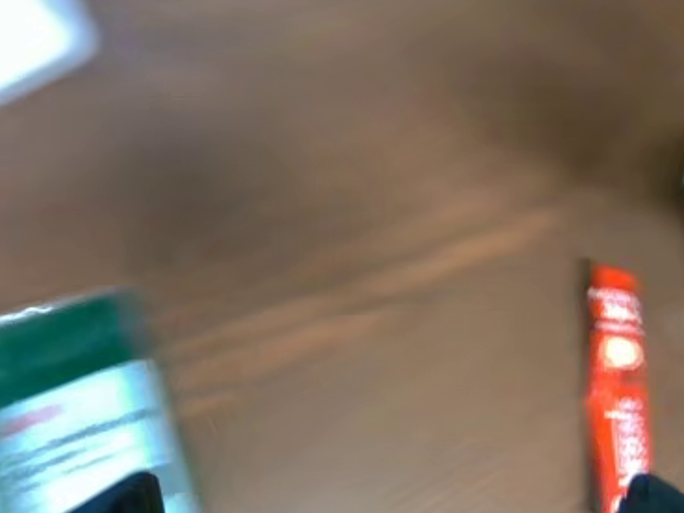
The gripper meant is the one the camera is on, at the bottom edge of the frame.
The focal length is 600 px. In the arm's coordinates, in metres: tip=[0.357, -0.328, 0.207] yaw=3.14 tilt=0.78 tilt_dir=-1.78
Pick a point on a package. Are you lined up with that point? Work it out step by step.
Package: at (13, 415)
Where the gripper would land, going straight down: (295, 490)
Offset right in the picture ≈ -0.131 m
Offset up in the picture ≈ 0.032 m
Picture right, in the arm's axes = (cos(yaw), sin(yaw)) = (cos(3.14), sin(3.14)) = (-1.000, 0.002)
Picture up, in the arm's axes = (-sin(yaw), cos(yaw)) = (-0.002, -1.000)
Move = offset right × picture right + offset up × picture up = -0.131 × (-1.000, 0.002) + 0.032 × (-0.002, -1.000) = (0.131, -0.032) m
Goal = tip + move = (0.357, -0.328) + (0.131, -0.032) = (0.488, -0.360) m
Length of the move = √(0.131² + (-0.032)²) = 0.135 m
Lined up (within 0.02 m)? 0.135 ≥ 0.02, so no
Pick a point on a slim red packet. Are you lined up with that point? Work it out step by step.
Slim red packet: at (618, 402)
Where the gripper would land, going straight down: (295, 490)
Offset right in the picture ≈ 0.179 m
Offset up in the picture ≈ 0.047 m
Picture right, in the arm's axes = (cos(yaw), sin(yaw)) = (cos(3.14), sin(3.14)) = (-1.000, 0.002)
Picture up, in the arm's axes = (-sin(yaw), cos(yaw)) = (-0.002, -1.000)
Move = offset right × picture right + offset up × picture up = 0.179 × (-1.000, 0.002) + 0.047 × (-0.002, -1.000) = (-0.179, -0.047) m
Goal = tip + move = (0.357, -0.328) + (-0.179, -0.047) = (0.178, -0.375) m
Length of the move = √((-0.179)² + (-0.047)²) = 0.185 m
Lined up (within 0.02 m)? 0.185 ≥ 0.02, so no
